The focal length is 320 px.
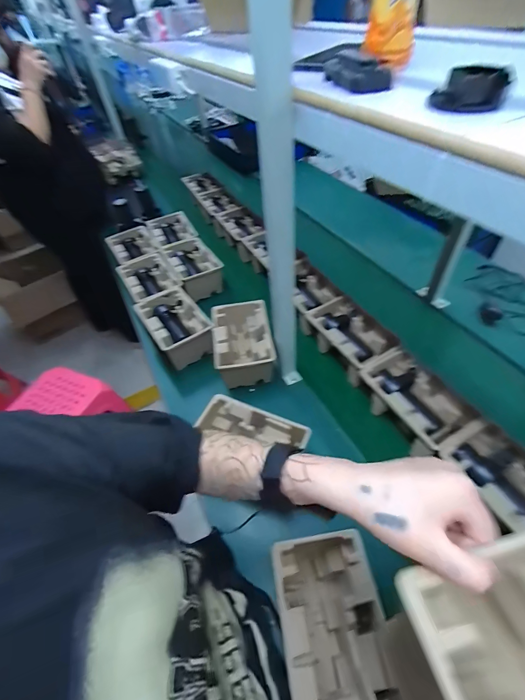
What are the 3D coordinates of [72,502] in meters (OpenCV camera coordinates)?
(-0.124, 0.100, 0.211)

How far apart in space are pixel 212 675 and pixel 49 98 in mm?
1775

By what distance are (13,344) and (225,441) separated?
228.1 centimetres

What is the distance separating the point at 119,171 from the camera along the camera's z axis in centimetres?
181.8

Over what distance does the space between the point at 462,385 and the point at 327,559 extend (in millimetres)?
858

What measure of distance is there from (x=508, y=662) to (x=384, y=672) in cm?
25.9

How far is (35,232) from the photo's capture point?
149.0 cm

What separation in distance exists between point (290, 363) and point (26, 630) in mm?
709

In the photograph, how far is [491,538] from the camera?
218 millimetres

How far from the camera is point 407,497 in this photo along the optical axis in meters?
0.23

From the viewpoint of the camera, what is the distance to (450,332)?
112.2 cm

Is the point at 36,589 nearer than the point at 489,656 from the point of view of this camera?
Yes

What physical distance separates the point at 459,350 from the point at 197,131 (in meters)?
2.38

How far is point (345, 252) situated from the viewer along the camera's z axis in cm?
123.4

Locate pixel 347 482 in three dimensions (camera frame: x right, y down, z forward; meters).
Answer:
(0.069, 0.105, 0.249)

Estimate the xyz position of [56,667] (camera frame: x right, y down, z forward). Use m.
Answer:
(-0.100, 0.155, 0.157)

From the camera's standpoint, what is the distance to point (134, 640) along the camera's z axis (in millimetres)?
193

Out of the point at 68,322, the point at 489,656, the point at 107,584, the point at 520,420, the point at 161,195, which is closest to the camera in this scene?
the point at 107,584

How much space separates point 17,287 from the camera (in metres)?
2.06

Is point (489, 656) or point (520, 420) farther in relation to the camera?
point (520, 420)

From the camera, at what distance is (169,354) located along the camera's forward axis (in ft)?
2.70

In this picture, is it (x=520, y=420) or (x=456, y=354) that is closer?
(x=520, y=420)

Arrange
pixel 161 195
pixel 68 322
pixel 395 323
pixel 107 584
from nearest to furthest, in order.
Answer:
pixel 107 584
pixel 395 323
pixel 161 195
pixel 68 322
